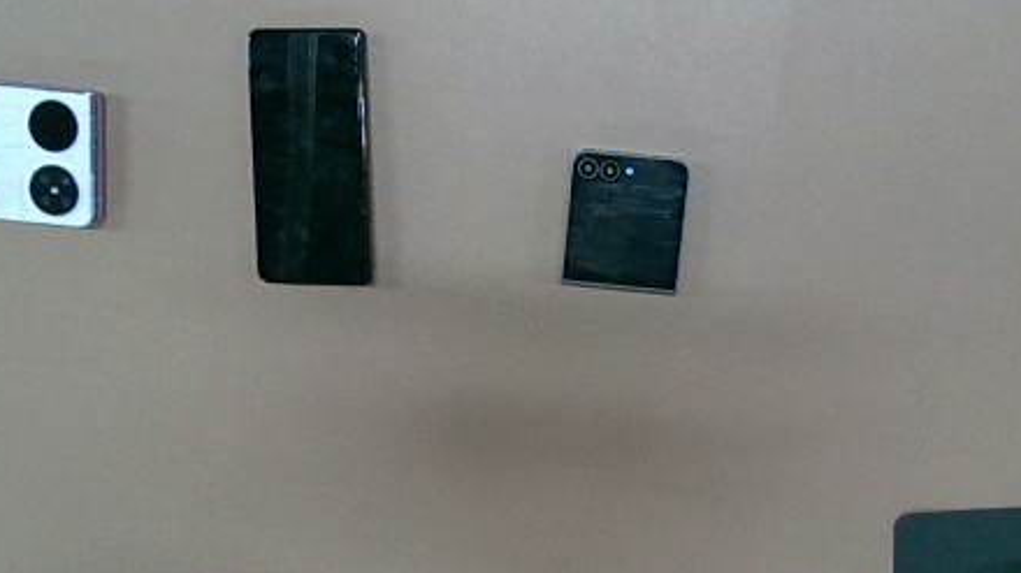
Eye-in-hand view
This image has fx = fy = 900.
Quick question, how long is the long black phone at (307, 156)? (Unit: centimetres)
15.6 cm.
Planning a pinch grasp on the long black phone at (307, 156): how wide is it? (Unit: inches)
2.9 in.
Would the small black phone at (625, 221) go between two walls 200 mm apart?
Yes.
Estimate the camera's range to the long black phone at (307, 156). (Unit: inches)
21.7 in.
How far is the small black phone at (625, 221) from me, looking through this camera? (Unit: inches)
21.9 in.
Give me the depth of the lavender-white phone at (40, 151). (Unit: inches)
21.8 in.
